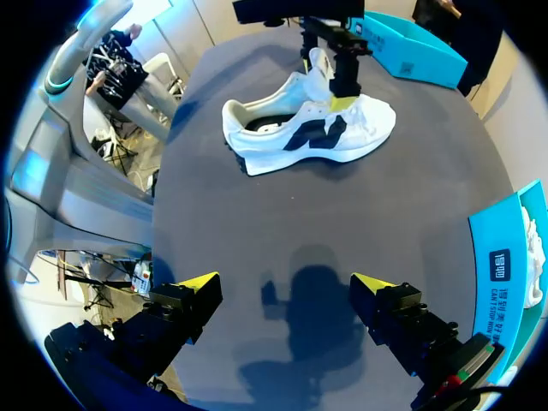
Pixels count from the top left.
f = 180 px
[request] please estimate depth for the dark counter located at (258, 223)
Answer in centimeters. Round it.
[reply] 28 cm.
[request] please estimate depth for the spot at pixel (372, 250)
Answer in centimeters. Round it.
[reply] 24 cm.
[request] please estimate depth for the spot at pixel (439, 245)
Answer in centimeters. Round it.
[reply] 22 cm.
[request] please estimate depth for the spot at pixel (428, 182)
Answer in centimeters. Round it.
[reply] 25 cm.
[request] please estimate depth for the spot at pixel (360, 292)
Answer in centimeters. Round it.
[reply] 10 cm.
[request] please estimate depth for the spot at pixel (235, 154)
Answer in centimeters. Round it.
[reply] 32 cm.
